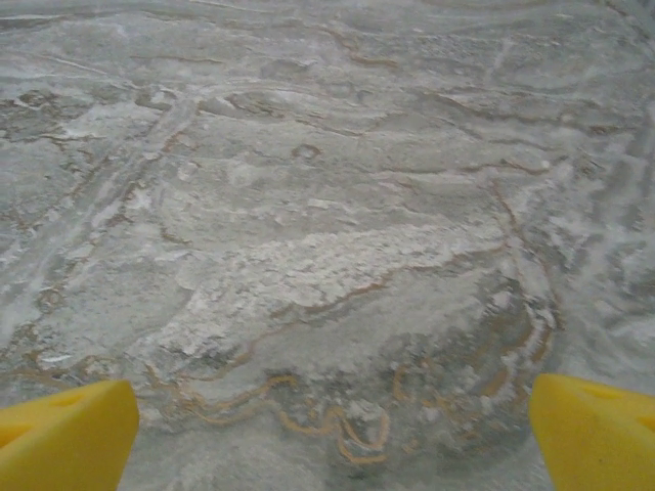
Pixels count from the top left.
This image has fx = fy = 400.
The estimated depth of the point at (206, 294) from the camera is 16.7 centimeters.
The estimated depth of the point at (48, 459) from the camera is 6.7 centimeters.
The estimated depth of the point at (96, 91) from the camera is 24.6 centimeters.
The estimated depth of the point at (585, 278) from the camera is 16.8 centimeters.
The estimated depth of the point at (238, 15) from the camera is 29.3 centimeters.
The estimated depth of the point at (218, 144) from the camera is 21.7 centimeters.
